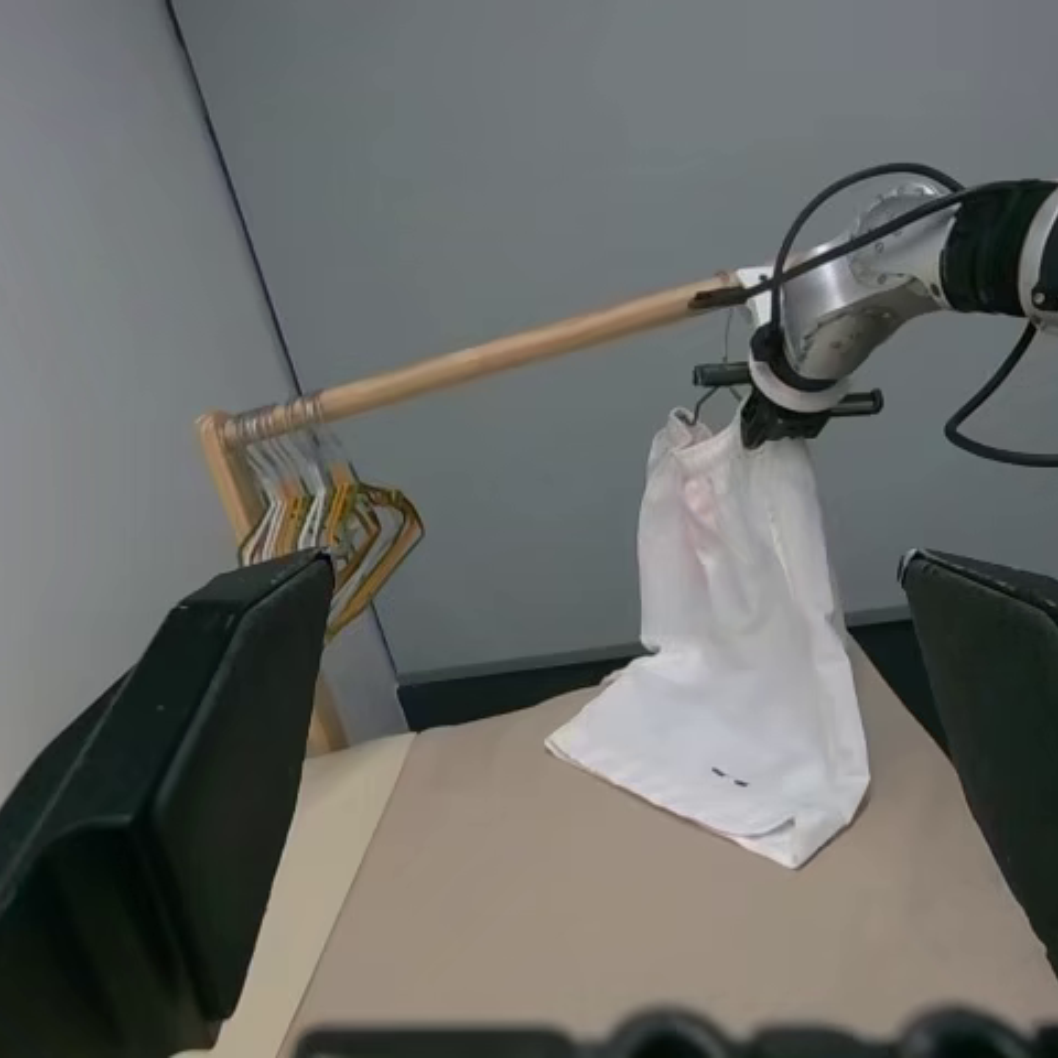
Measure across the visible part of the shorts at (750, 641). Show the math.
Physical size ≈ 24.9 cm
Edge pixels: (688, 818), (812, 467)
Apparent size = √((812 - 688)² + (818 - 467)²) = 372 px
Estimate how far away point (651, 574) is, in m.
0.75
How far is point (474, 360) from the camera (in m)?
0.72
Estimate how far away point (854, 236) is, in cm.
47.0
